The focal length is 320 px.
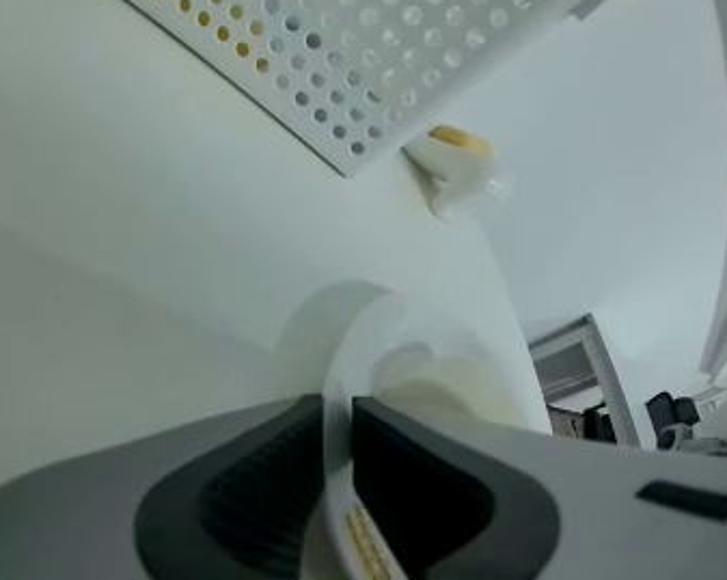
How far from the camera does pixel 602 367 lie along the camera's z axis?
0.998 meters

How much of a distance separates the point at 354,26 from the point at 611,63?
51.9cm

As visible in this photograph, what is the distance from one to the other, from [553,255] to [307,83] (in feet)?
2.624

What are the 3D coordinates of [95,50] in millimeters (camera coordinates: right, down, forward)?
(-133, -116, 104)

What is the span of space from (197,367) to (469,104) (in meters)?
0.514

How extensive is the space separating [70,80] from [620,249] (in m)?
1.081

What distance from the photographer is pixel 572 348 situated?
3.717 ft

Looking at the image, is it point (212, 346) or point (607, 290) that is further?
point (607, 290)

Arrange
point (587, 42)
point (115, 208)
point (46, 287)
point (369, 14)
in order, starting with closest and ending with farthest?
1. point (46, 287)
2. point (115, 208)
3. point (369, 14)
4. point (587, 42)

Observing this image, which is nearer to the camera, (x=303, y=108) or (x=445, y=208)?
(x=303, y=108)

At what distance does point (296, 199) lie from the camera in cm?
17.0

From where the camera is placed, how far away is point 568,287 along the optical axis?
2.984 ft

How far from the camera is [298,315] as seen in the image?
137 mm

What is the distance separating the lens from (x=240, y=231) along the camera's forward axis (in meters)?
0.133

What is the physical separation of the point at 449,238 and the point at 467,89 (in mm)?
168

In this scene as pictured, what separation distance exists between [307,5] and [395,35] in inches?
2.00

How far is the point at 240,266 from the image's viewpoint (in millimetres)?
126

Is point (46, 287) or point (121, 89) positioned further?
point (121, 89)

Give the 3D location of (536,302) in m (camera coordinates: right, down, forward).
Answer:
(0.535, 0.050, 0.963)

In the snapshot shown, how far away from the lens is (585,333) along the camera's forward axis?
3.550 feet

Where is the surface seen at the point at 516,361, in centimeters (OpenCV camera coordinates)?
(14.3, 6.9, 29.4)

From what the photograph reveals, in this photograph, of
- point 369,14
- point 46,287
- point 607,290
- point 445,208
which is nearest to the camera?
point 46,287

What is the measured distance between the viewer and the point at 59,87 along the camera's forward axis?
8.6cm
